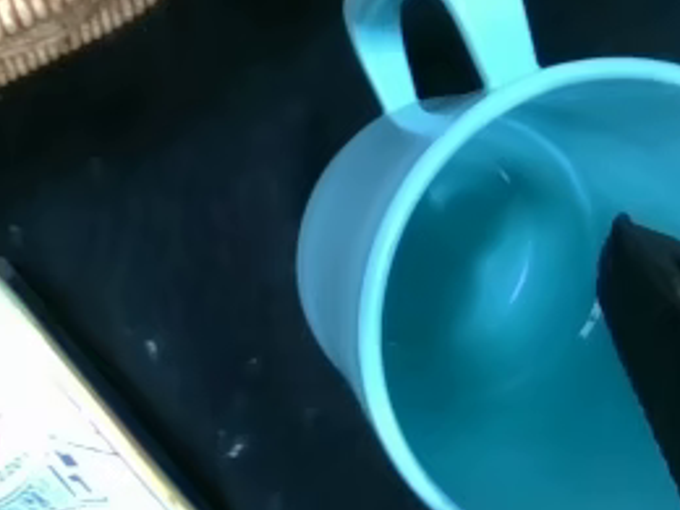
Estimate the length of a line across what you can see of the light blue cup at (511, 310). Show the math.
Actual size ≈ 7.1 cm
Opposite edges: (406, 479), (665, 64)
Apparent size = √((665 - 406)² + (479 - 64)²) = 489 px
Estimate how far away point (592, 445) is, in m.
0.163
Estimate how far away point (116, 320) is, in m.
0.218
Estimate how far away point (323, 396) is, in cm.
22.5
